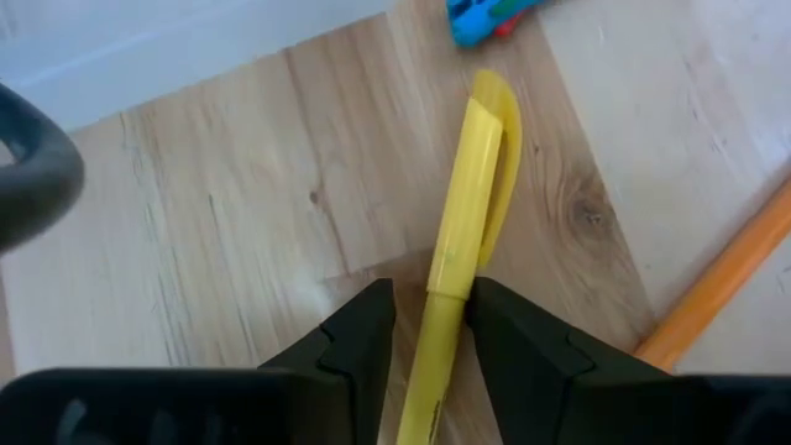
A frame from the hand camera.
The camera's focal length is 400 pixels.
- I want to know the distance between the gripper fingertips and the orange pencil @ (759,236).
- About 0.081 m.
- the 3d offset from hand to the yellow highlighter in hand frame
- Right: 0.006 m, up: 0.021 m, back: 0.008 m.
